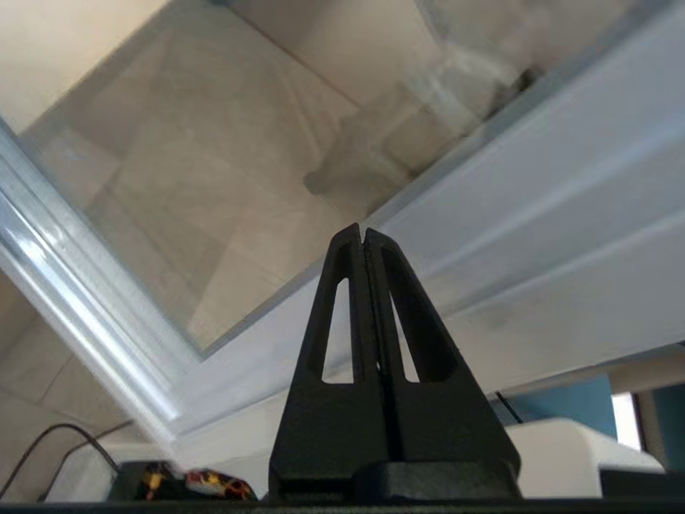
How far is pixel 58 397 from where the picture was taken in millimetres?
1085

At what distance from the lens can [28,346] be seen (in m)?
1.085

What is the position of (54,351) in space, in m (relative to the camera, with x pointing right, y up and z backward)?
(-0.715, -0.235, -1.114)

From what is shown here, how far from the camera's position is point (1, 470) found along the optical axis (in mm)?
961

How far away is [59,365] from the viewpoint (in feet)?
3.654

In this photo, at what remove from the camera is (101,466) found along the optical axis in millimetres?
923

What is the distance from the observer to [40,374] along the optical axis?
3.537ft

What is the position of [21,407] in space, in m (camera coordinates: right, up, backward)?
(-0.742, -0.348, -1.028)

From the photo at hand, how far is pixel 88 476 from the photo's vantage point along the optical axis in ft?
2.948

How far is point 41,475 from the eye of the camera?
100.1 centimetres

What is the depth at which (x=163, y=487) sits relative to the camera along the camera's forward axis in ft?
3.413
